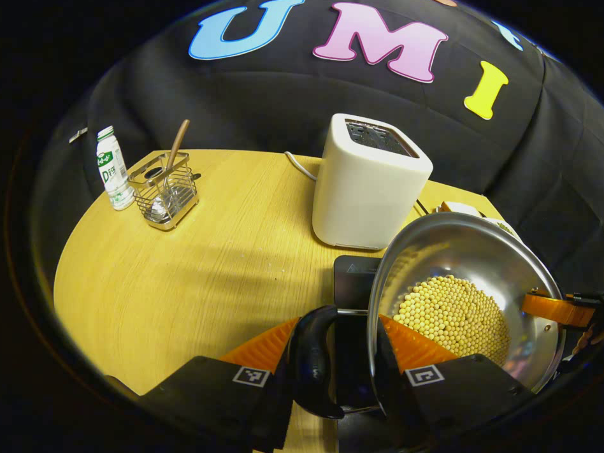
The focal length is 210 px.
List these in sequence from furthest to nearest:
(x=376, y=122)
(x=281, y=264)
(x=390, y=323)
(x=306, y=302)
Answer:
1. (x=376, y=122)
2. (x=281, y=264)
3. (x=306, y=302)
4. (x=390, y=323)

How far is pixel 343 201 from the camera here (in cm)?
22.3

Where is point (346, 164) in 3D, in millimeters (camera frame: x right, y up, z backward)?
(41, 68, -189)

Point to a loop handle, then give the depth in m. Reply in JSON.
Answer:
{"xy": [313, 360], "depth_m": 0.085}

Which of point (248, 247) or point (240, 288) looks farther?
point (248, 247)

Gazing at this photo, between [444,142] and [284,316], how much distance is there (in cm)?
70.7

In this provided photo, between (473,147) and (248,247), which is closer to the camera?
(248,247)

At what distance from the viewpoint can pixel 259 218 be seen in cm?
33.2

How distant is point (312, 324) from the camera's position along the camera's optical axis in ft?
0.381

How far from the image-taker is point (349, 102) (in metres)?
0.473

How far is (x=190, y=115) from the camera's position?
48.1cm

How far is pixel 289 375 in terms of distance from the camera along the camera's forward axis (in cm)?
7.4

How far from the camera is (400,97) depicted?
429 mm

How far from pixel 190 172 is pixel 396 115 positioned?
55.5cm

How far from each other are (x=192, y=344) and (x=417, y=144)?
29.48 inches

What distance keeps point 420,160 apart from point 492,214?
1.553 ft

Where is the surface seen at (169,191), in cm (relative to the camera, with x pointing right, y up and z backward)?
(-20.7, 6.0, -26.5)

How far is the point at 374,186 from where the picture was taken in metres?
0.201
